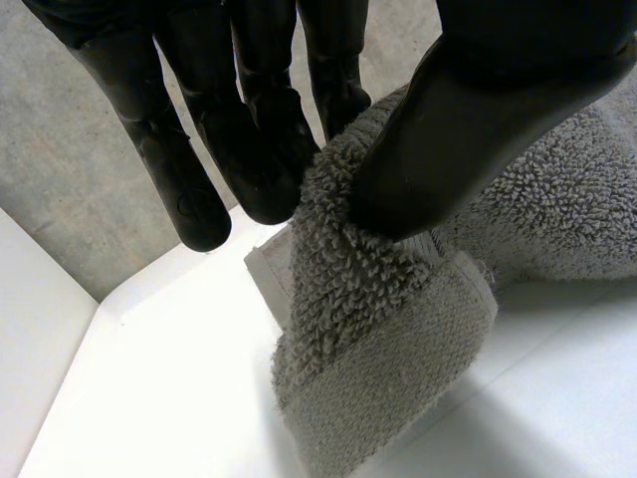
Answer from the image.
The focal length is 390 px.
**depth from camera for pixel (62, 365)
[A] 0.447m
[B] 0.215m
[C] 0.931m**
[A] 0.447m

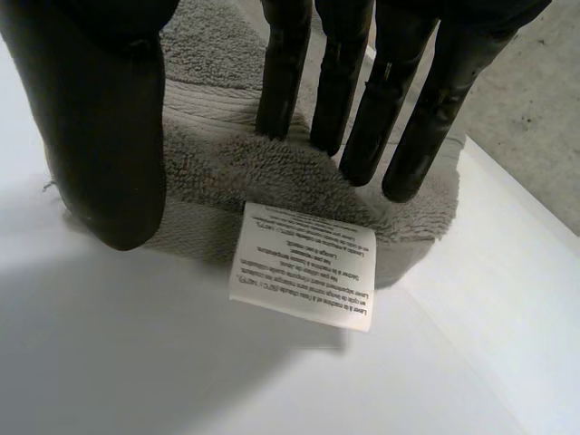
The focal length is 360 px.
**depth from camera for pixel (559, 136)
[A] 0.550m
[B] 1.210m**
[A] 0.550m

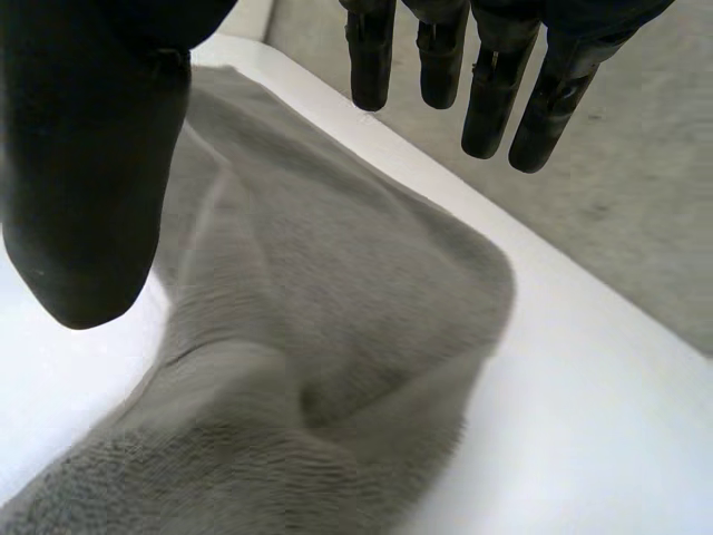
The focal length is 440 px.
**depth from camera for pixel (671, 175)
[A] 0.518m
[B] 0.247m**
[A] 0.518m

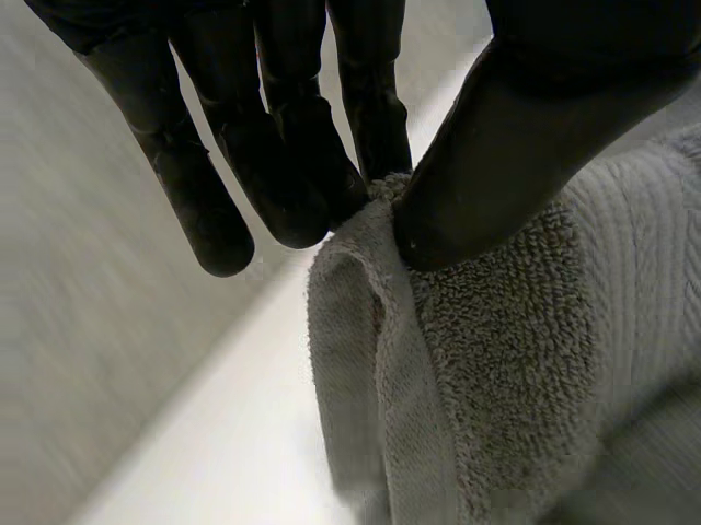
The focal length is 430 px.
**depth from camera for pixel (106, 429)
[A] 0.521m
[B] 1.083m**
[A] 0.521m

